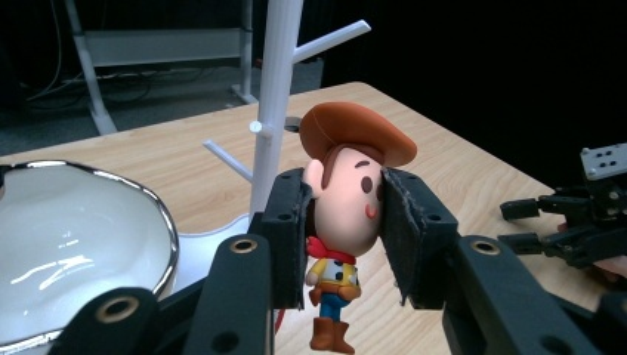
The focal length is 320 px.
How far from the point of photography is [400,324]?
28.0 centimetres

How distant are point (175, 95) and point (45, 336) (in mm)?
1809

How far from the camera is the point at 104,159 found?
375mm

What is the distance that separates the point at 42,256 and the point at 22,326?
0.142ft

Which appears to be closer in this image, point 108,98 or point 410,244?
point 410,244

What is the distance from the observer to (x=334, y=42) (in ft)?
0.636

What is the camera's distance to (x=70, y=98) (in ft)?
5.209

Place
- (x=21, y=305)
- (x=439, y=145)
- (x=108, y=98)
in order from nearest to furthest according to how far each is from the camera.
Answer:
(x=21, y=305) → (x=439, y=145) → (x=108, y=98)

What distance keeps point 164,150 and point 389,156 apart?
1.223ft

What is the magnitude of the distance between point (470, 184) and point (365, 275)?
0.818 feet

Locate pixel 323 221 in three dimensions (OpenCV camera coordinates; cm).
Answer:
(0.3, 1.2, 9.2)

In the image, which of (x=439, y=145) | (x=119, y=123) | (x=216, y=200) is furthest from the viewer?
(x=119, y=123)

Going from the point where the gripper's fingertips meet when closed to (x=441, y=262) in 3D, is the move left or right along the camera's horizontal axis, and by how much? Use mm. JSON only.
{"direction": "right", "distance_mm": 20}

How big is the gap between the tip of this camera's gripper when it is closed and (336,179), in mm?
20

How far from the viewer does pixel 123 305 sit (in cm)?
5.5

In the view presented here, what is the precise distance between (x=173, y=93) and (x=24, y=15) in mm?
654

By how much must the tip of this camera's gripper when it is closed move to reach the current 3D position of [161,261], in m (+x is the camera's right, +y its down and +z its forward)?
(-0.125, 0.056, 0.129)

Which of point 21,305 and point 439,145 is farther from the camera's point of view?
point 439,145

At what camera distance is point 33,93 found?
148.7cm

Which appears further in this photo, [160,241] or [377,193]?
[160,241]

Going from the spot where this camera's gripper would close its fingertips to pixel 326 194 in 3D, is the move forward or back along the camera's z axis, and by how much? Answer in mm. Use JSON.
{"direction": "back", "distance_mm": 20}

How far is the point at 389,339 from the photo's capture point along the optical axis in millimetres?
269

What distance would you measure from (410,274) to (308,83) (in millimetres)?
2193

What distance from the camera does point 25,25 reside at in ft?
4.549

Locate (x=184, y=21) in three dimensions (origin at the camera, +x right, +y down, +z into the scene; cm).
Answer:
(-67.9, -81.9, 166.9)

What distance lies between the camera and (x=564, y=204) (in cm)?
36.5

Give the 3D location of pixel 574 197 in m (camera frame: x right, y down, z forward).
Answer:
(0.299, 0.022, 0.365)
